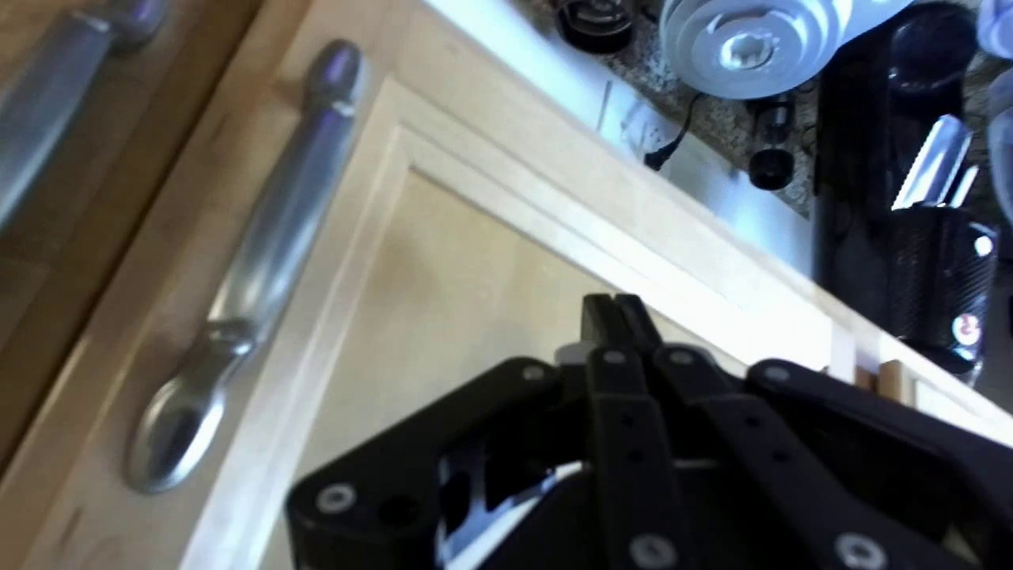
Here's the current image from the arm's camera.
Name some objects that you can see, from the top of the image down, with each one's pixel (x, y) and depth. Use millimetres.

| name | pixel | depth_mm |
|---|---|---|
| white plastic appliance | [730, 49] | 600 |
| wooden cabinet door | [467, 226] | 213 |

